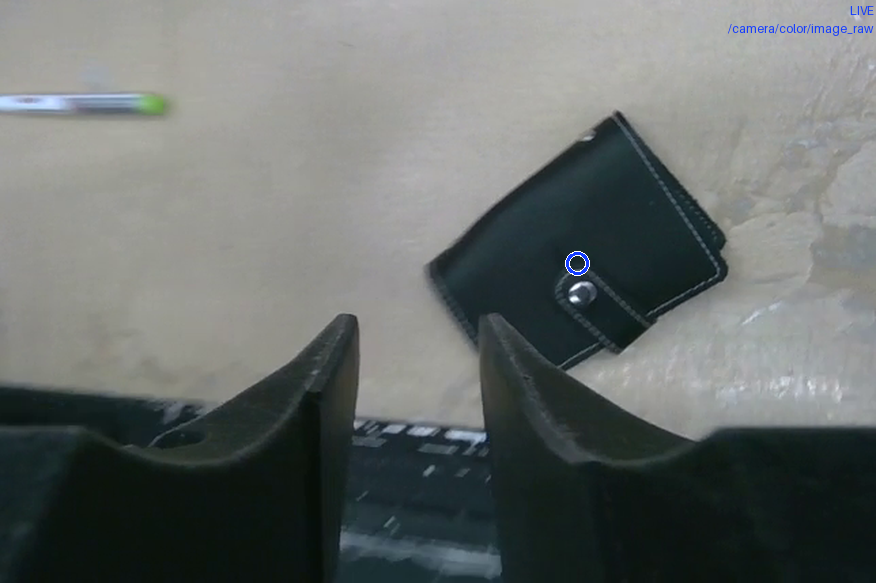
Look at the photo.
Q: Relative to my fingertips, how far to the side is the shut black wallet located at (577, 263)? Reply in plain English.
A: Centering the tool tip on the shut black wallet located at (577, 263) calls for a sideways translation of 2.5 in to the right.
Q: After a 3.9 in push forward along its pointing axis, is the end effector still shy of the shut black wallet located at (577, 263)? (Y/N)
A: N
